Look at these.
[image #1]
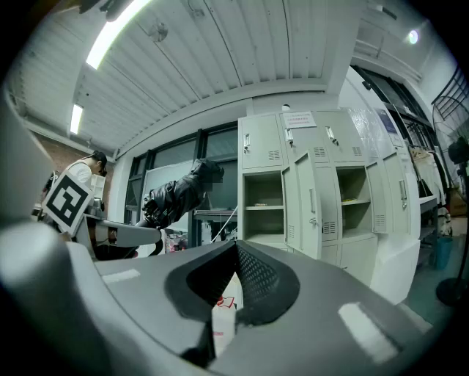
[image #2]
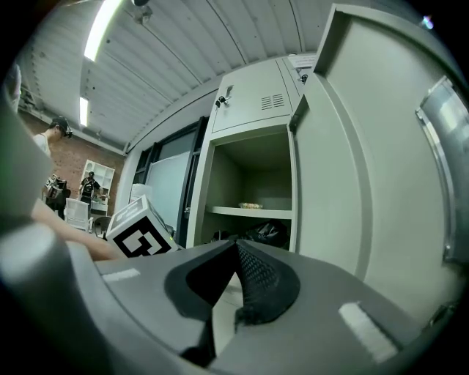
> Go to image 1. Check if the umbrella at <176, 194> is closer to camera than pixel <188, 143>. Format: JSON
{"answer": true}
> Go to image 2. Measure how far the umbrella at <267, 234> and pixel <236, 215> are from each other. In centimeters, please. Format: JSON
{"answer_cm": 9.8}
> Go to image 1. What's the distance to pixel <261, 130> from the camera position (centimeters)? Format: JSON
{"answer_cm": 70.1}
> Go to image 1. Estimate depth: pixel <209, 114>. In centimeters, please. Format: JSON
{"answer_cm": 155.5}
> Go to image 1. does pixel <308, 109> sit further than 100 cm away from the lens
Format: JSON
{"answer": false}
